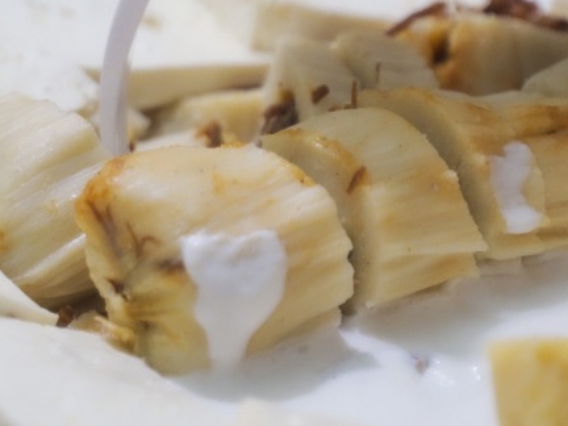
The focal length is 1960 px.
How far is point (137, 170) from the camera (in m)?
0.377
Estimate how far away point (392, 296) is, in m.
0.388
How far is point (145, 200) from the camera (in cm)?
37.0
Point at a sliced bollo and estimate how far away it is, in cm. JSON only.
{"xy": [213, 253], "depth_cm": 36.5}
